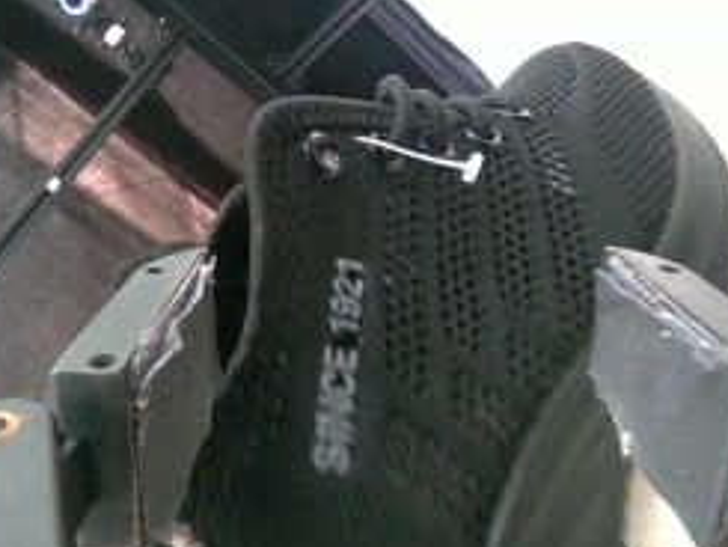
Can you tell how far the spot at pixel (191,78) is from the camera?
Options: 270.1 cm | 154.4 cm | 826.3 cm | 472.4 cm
154.4 cm
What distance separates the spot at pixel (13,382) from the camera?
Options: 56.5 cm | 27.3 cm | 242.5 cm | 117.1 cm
117.1 cm
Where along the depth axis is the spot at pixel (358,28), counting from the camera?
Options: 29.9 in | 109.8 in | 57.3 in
57.3 in
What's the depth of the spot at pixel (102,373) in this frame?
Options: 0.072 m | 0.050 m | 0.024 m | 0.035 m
0.072 m
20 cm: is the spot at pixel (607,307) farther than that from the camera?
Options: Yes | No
No
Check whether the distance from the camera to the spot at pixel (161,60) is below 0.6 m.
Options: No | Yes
No
